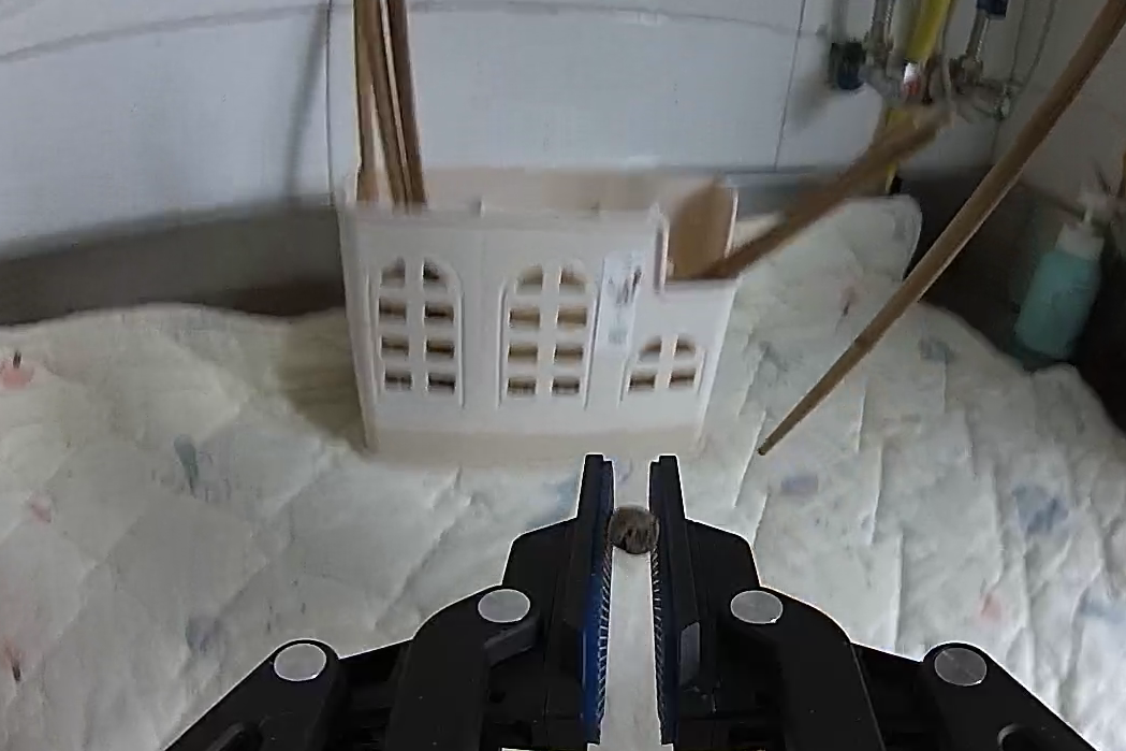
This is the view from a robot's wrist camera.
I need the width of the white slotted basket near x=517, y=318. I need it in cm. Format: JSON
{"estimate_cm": 18.5}

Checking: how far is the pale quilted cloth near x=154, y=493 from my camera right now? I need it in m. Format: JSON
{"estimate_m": 0.267}

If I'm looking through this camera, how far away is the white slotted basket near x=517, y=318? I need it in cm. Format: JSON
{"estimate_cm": 30.2}

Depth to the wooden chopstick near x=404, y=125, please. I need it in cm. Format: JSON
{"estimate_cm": 23.9}

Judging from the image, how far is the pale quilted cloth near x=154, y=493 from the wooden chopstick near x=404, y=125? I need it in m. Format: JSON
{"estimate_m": 0.233}

